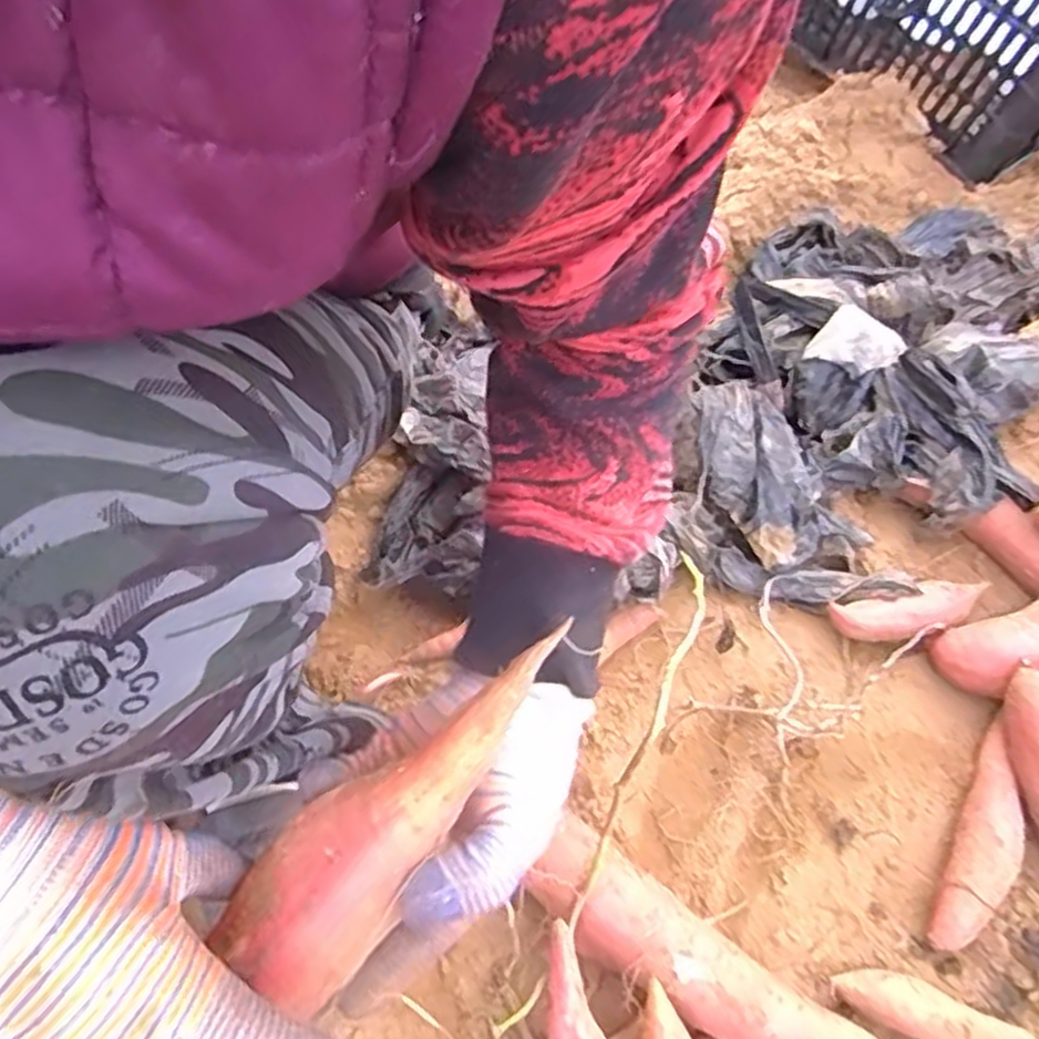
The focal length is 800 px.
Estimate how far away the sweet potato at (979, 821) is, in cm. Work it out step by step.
Opposite edges: (1000, 721), (936, 950)
Real span: about 16.1 cm
Span in pixels = sqrt((1000 - 936)^2 + (950 - 721)^2) = 238 px
Distance from the camera = focal length * real span / span in pixels = 800 * 16.1 / 238 = 54.1 cm
